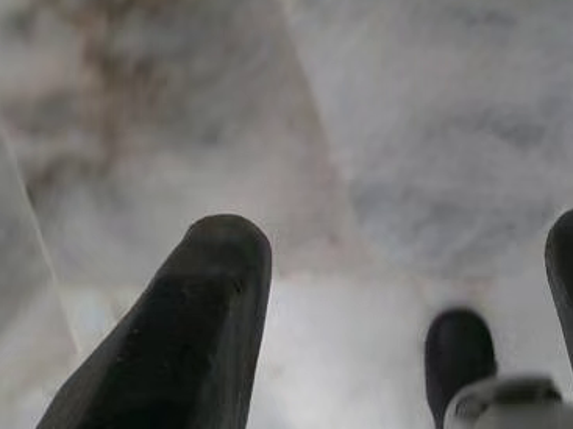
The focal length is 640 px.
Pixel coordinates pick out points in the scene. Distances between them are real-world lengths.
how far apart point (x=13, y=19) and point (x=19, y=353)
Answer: Roughly 0.339m
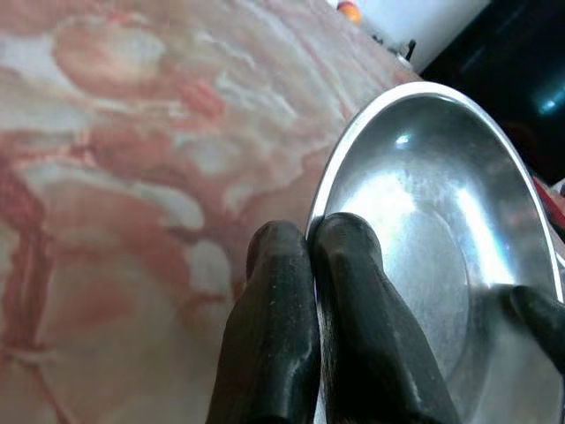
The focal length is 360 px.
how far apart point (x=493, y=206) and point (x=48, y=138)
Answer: Roughly 0.236m
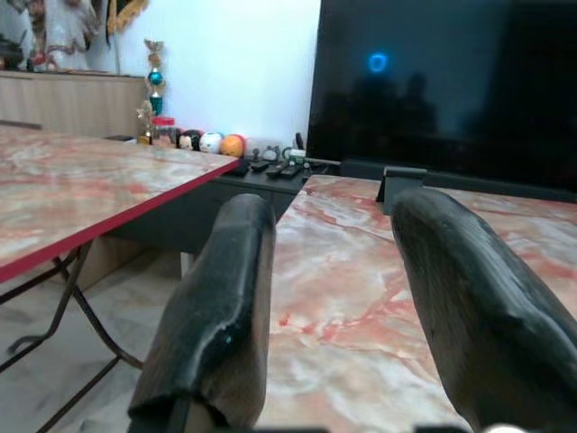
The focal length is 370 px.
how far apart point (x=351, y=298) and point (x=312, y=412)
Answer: Roughly 0.144m
